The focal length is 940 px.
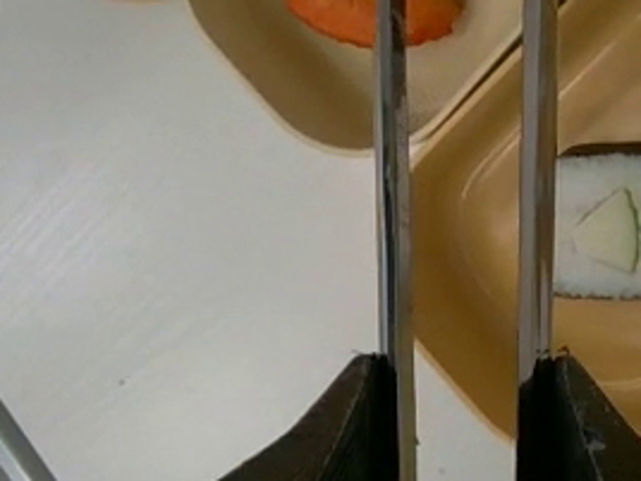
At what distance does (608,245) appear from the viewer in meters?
0.246

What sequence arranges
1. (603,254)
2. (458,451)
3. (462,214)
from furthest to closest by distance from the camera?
(458,451) → (462,214) → (603,254)

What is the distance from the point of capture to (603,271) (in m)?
0.248

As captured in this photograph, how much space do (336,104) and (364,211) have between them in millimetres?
42

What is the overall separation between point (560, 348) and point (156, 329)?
0.519 feet

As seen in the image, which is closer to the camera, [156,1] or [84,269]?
[156,1]

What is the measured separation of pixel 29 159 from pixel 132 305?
0.068 metres

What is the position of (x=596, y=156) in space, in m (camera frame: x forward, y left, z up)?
(0.244, -0.074, 0.023)

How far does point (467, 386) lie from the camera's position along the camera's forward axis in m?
0.266

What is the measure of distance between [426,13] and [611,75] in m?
0.055

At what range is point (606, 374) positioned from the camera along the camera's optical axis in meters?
0.277

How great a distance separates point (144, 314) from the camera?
36.9 cm

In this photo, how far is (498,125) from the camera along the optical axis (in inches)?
10.59

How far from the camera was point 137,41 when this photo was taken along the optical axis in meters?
0.343

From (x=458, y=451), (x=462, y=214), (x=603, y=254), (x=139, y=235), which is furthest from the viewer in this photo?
(x=139, y=235)

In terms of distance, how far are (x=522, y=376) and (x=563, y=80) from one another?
0.086 m

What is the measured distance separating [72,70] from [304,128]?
125mm

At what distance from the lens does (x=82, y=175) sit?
0.368 metres

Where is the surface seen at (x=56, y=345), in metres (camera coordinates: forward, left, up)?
(0.395, 0.102, -0.042)

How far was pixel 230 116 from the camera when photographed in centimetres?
33.0

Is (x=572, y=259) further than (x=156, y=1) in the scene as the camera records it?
No

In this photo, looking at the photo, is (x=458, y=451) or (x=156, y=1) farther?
(x=156, y=1)

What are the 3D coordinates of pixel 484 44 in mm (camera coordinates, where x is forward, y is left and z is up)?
(275, -49, 58)
